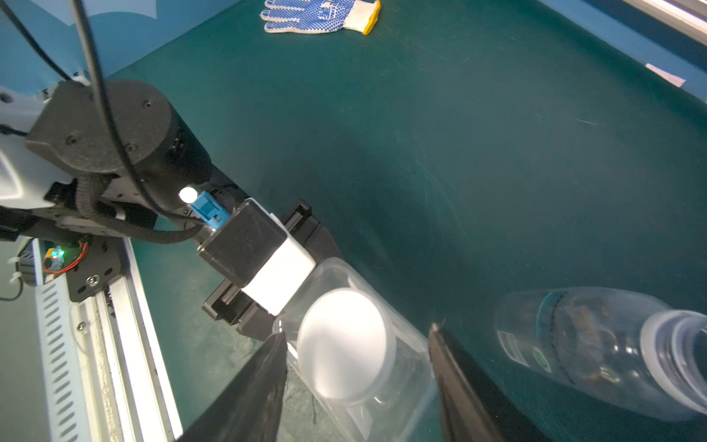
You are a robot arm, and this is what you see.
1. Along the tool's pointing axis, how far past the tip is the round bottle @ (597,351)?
3.2 cm or so.
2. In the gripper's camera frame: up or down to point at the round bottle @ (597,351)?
It has to go down to point at the round bottle @ (597,351).
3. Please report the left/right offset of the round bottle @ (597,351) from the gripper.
Around 14.0 cm right.
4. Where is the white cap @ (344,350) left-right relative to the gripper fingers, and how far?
About 0.4 cm left, I think.
